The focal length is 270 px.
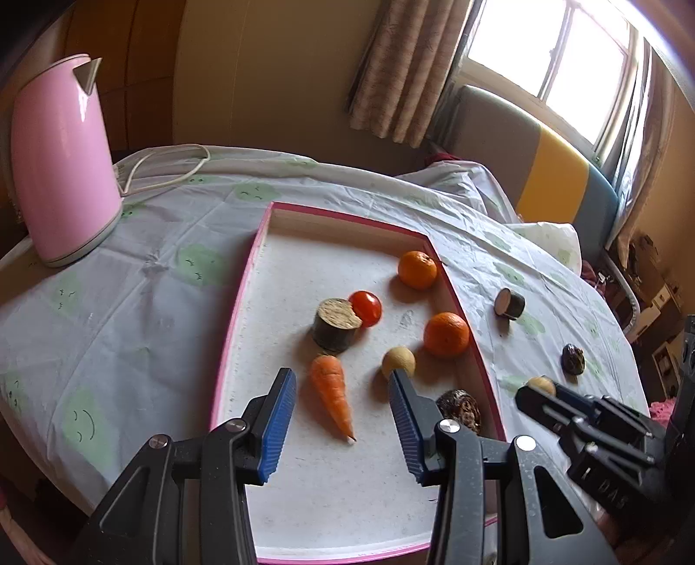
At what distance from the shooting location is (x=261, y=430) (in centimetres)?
7.5

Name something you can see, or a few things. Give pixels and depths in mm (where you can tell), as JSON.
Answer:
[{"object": "pink kettle", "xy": [60, 160]}, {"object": "log slice", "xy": [335, 324], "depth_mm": 184}, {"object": "carrot", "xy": [332, 393], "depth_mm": 160}, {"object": "tomato", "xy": [366, 307], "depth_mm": 208}]

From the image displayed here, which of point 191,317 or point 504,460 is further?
point 191,317

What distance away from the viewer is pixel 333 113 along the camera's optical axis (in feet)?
3.318

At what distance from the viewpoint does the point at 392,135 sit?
92.1cm

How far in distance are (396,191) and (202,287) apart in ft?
1.139

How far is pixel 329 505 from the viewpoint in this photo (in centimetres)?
12.5

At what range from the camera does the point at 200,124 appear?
1108 mm

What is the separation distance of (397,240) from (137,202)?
1.175 feet

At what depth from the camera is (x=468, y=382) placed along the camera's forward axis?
0.200 meters

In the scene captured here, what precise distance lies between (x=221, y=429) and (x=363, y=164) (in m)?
1.298

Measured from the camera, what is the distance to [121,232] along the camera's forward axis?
23.3 cm

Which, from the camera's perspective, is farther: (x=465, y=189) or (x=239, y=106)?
(x=239, y=106)

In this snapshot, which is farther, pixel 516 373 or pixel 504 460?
pixel 516 373

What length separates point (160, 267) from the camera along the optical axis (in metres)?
0.211

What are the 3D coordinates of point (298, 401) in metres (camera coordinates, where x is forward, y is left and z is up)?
(0.166, 0.028, -0.064)

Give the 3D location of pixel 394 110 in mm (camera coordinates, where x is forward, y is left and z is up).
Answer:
(818, -205, 743)

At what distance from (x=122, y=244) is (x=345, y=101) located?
1.156 meters
